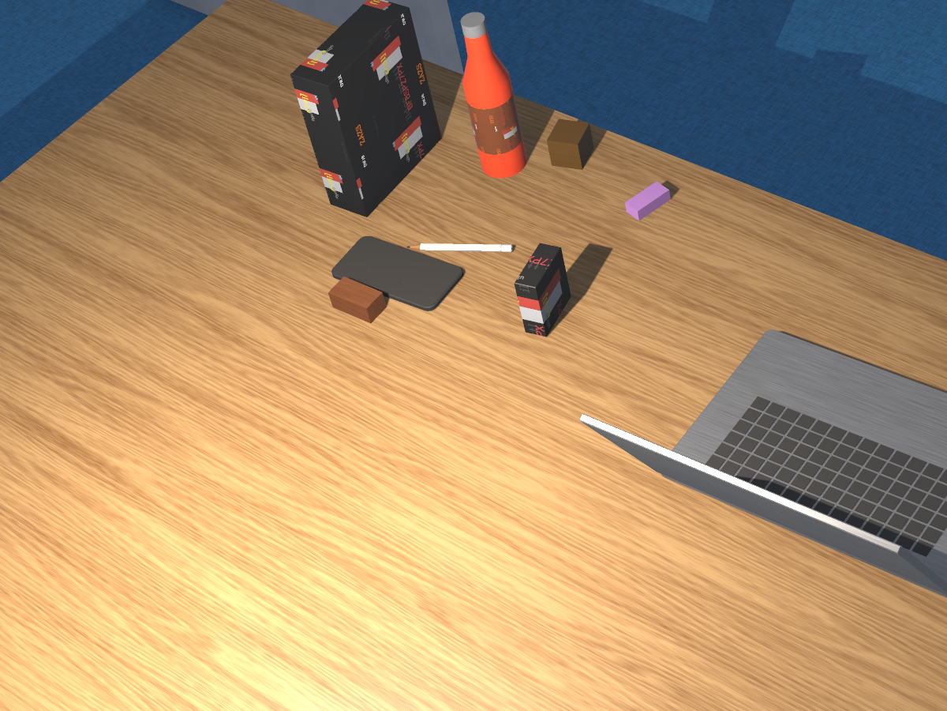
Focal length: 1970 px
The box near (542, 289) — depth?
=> Roughly 2.29 m from the viewpoint.
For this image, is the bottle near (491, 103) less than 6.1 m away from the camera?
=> yep
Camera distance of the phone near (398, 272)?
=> It's about 2.44 m away.
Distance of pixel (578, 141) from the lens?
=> Roughly 2.50 m.
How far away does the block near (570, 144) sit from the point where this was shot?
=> That's 2.50 m.
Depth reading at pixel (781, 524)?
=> 2.06 m, roughly.
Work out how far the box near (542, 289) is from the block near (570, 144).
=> roughly 0.29 m
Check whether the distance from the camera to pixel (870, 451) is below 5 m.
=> yep
